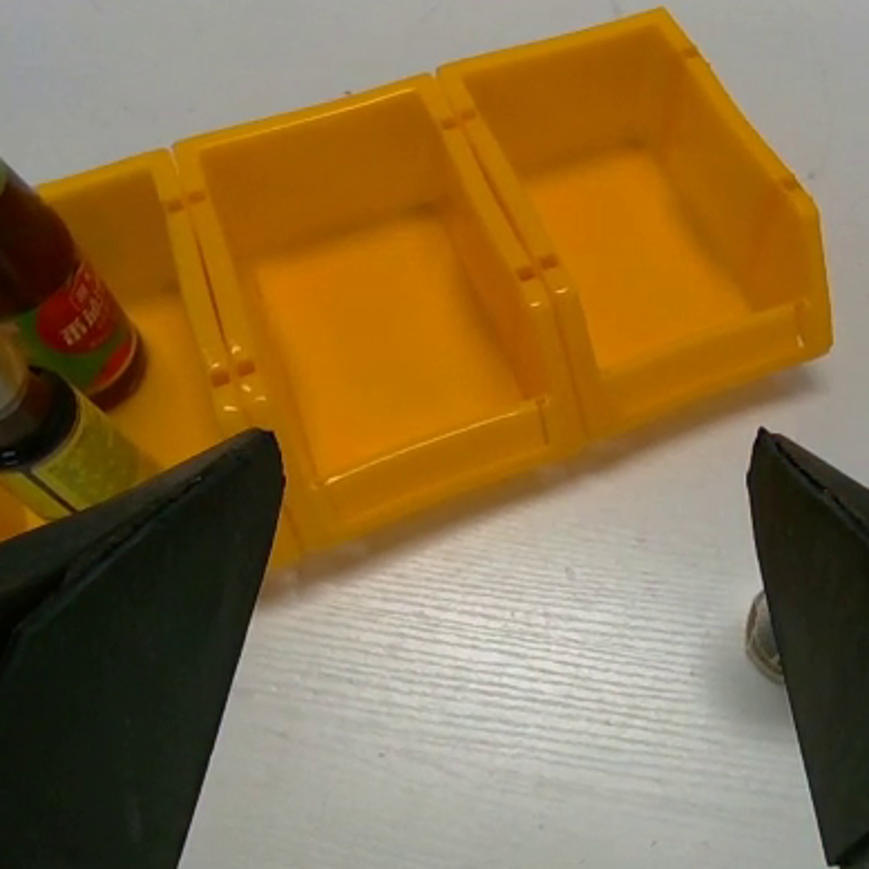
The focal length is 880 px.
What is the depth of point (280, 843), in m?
0.31
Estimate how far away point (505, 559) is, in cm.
36.7
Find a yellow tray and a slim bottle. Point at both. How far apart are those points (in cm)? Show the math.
Yellow tray: pixel (427, 242), depth: about 44.5 cm
Slim bottle: pixel (25, 427), depth: about 26.9 cm
Offset in the image plane: about 12.9 cm
Depth offset = 44.5 - 26.9 = 17.6 cm
Straight-line distance = sqrt(offset in the image plane^2 + depth offset^2) = sqrt(12.9^2 + 17.6^2) = 21.8 cm
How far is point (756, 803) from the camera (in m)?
0.32
